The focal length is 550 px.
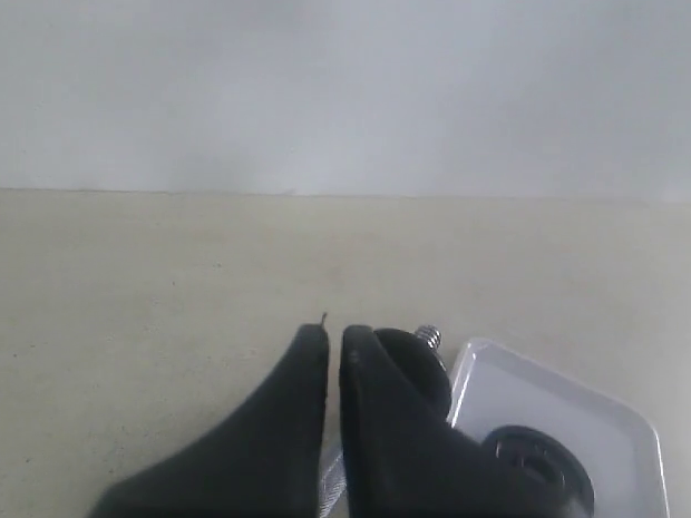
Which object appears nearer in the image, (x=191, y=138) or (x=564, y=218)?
(x=191, y=138)

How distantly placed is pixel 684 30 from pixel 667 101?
0.109 m

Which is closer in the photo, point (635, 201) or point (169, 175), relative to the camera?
point (169, 175)

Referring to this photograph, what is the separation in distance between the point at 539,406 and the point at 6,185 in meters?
0.579

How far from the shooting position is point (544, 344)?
1.974ft

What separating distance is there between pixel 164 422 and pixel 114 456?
0.040 m

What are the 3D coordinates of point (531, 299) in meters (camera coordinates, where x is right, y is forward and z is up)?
(0.225, 0.670, -0.048)

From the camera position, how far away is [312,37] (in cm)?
57.3

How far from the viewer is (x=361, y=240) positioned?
69.0 centimetres

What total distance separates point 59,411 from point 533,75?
2.079 feet

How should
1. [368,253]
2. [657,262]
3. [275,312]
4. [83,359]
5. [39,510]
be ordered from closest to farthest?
[39,510]
[83,359]
[275,312]
[368,253]
[657,262]

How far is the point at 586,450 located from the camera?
48.7 centimetres

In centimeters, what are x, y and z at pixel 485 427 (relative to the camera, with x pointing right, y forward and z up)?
(12.0, 48.1, -14.4)

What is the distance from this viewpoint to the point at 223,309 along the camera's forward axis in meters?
0.521

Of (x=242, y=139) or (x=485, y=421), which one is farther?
(x=242, y=139)

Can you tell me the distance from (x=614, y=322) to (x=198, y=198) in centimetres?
52.7

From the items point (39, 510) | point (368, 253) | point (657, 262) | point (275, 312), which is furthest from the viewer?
point (657, 262)

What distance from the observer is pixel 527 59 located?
2.214 feet

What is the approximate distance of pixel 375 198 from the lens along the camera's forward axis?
0.794 meters

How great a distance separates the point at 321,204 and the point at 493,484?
684 millimetres

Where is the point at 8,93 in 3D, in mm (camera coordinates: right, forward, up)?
(-318, 516, 157)

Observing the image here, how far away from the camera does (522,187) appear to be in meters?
0.844

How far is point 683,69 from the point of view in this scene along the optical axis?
0.768m
